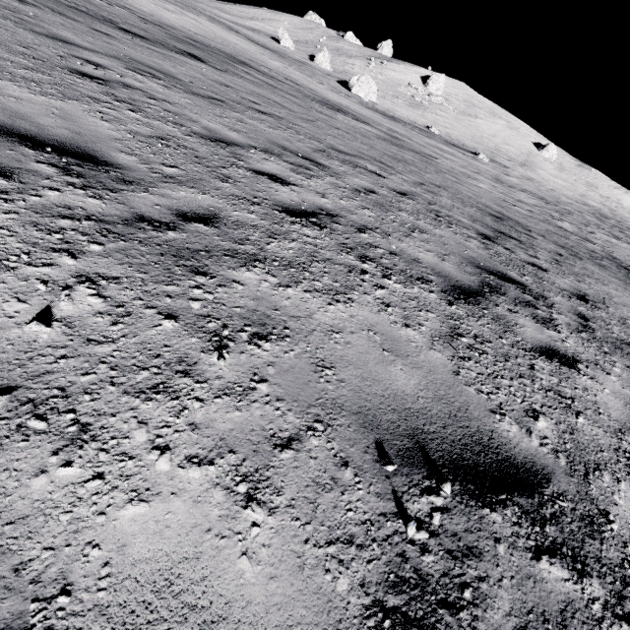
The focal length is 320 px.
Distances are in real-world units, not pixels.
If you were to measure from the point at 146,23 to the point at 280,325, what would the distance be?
17.1 metres

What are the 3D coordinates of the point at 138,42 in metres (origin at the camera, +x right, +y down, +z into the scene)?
(-4.98, -7.68, 8.88)

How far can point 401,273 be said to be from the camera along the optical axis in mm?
3521

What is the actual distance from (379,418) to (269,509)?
79 centimetres

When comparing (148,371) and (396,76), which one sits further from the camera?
(396,76)

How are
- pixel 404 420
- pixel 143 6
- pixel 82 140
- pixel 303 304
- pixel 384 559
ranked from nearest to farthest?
pixel 384 559 → pixel 404 420 → pixel 303 304 → pixel 82 140 → pixel 143 6

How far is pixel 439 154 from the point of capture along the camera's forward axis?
21984 millimetres

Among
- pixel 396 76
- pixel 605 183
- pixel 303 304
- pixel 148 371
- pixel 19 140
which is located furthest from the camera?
pixel 605 183

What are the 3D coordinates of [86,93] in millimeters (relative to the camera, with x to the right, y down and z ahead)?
(-2997, -2907, 4125)

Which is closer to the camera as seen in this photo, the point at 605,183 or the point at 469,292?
the point at 469,292

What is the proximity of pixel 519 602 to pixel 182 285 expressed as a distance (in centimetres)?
229

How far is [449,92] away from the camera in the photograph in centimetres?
5903

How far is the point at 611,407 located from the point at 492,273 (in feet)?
8.11

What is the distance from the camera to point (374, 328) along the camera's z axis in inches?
97.3

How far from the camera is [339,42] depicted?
66.2 m

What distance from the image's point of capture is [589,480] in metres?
2.07

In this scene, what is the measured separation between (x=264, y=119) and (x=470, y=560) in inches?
327

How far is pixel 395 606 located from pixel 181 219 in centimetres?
277

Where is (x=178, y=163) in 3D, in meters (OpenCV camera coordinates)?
(-1.53, -1.69, 3.53)

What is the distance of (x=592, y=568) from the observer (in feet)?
5.15

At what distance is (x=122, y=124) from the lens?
12.4 feet

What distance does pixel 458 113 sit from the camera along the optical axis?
53.7m

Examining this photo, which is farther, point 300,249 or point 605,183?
point 605,183
